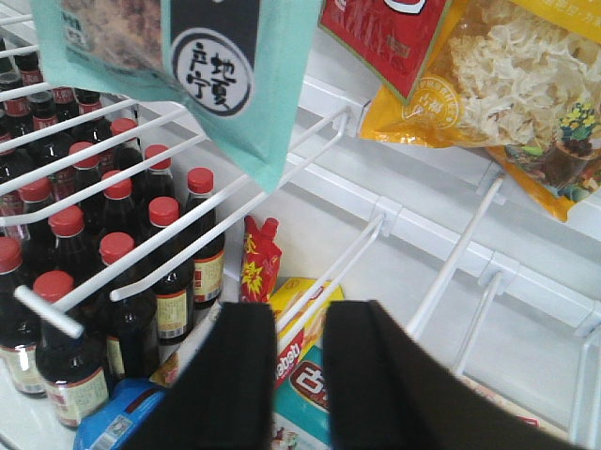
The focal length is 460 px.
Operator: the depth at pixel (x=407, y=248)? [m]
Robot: 0.534 m
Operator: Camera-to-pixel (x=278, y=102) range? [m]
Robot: 0.160 m
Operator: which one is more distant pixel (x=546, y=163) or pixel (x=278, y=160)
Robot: pixel (x=546, y=163)
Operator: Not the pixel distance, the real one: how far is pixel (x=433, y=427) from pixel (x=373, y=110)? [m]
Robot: 0.316 m
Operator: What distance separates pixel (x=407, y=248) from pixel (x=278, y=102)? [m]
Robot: 0.406 m
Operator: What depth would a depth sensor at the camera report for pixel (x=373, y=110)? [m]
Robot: 0.359 m
